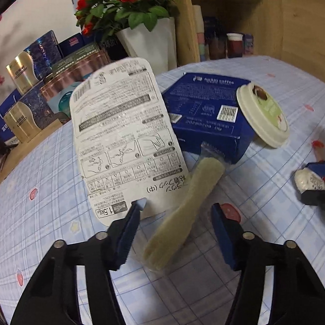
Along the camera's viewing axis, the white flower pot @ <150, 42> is 31.7 cm out.
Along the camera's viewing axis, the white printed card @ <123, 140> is 14.8 cm out.
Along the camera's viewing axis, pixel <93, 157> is 15.0 cm out.
